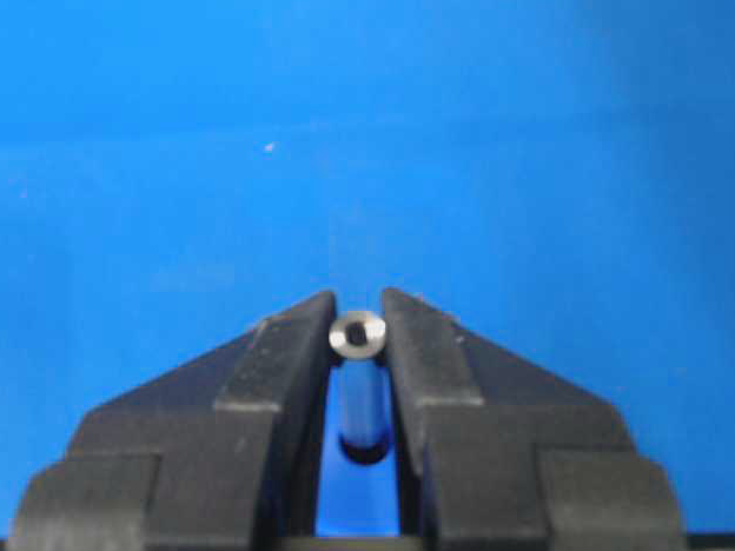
Input: Please report the distance between the lens and the spot at pixel (607, 505). I need it in centimetres.
Output: 7.9 cm from the camera.
Input: Please report the distance between the lens and the spot at pixel (100, 145). I need it in centimetres.
Output: 28.2 cm from the camera.
Input: Please report the distance between the lens and the spot at pixel (716, 139). I need it in centimetres.
Output: 29.9 cm from the camera.
